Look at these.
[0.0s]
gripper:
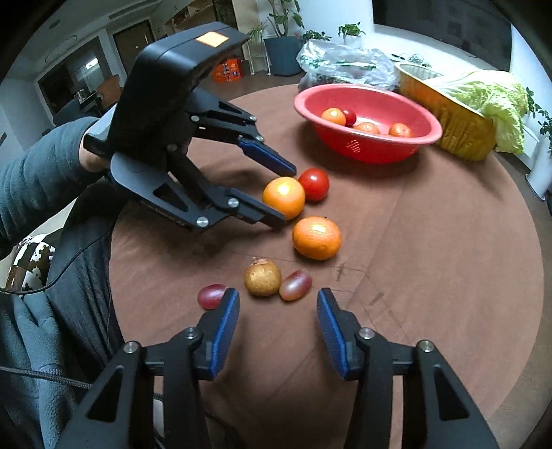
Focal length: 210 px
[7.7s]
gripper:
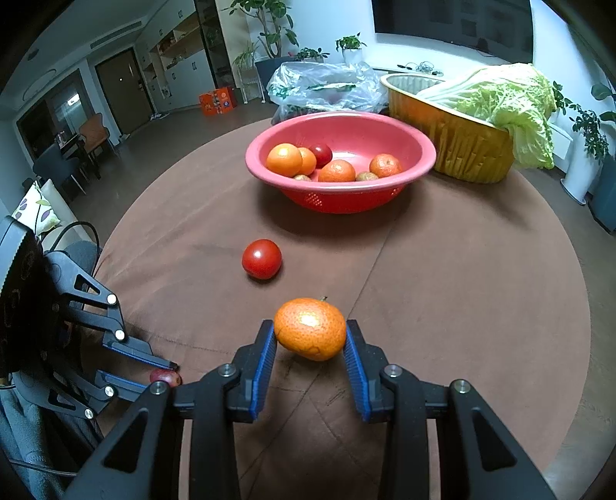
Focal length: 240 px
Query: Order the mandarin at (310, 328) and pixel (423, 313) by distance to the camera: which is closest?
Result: the mandarin at (310, 328)
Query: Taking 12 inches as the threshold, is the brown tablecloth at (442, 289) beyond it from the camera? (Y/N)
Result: N
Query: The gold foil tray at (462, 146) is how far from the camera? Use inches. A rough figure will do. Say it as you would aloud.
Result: eight inches
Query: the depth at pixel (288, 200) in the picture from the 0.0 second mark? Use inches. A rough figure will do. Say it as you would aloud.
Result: seven inches
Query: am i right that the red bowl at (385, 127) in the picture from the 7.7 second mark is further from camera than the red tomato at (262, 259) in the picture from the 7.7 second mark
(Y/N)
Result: Y
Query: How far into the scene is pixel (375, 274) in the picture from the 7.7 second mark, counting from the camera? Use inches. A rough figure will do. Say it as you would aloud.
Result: seven inches
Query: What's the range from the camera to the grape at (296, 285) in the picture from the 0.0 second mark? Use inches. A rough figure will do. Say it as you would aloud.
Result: six inches
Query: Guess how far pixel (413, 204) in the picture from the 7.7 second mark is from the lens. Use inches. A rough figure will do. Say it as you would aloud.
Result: nine inches
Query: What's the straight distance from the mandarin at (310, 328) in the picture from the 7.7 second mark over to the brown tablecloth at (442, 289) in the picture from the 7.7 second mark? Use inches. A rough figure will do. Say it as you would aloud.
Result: five inches
